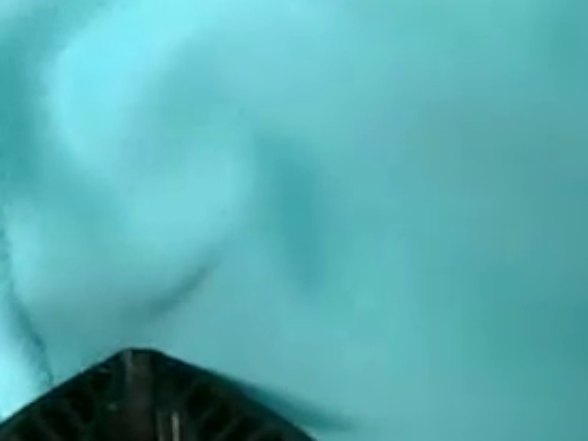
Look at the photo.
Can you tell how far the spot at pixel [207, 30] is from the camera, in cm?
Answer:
10.3 cm
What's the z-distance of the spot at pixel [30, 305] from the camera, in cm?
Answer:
10.9 cm
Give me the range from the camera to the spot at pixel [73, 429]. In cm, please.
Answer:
10.8 cm
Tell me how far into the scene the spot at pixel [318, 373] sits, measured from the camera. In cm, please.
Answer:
11.6 cm
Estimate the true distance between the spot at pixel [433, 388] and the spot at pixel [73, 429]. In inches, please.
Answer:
1.7 in
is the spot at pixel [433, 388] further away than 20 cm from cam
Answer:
No
